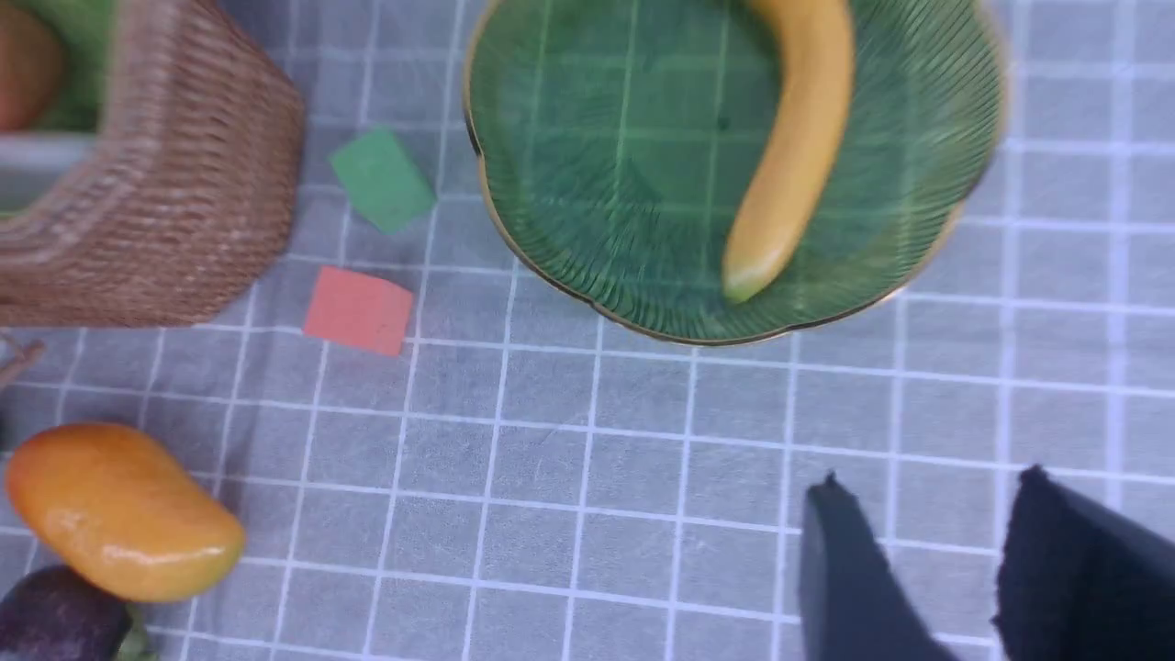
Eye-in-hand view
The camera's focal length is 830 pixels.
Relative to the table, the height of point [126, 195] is 5 inches.
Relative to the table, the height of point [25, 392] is 0 inches.
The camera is 16 inches above the table.
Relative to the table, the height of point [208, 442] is 0 inches.
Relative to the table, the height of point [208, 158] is 3 inches.
